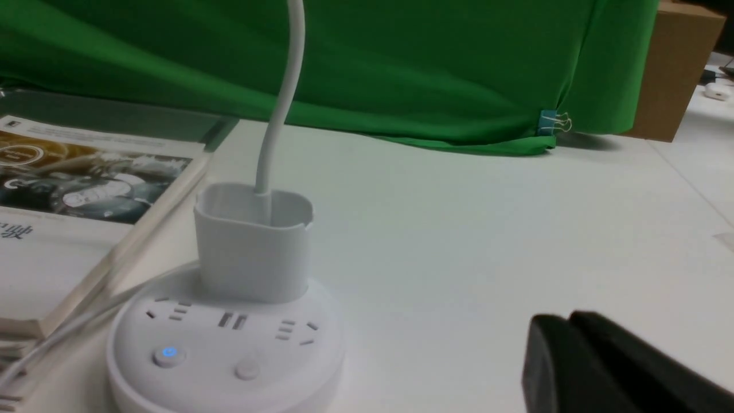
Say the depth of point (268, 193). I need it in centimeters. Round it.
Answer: 33 cm
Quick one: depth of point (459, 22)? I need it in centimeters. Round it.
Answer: 61 cm
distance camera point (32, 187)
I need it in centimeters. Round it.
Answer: 40 cm
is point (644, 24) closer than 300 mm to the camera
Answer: no
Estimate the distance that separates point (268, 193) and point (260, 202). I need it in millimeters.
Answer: 8 mm
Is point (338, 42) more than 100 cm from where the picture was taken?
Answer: no
